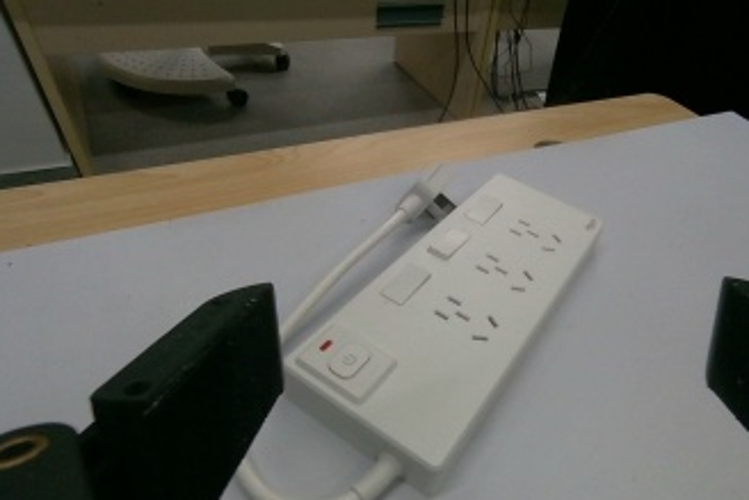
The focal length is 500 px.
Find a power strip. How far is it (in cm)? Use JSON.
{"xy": [398, 373], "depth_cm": 22.6}
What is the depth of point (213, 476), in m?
0.073
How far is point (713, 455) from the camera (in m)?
0.245
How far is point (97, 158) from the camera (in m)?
1.386
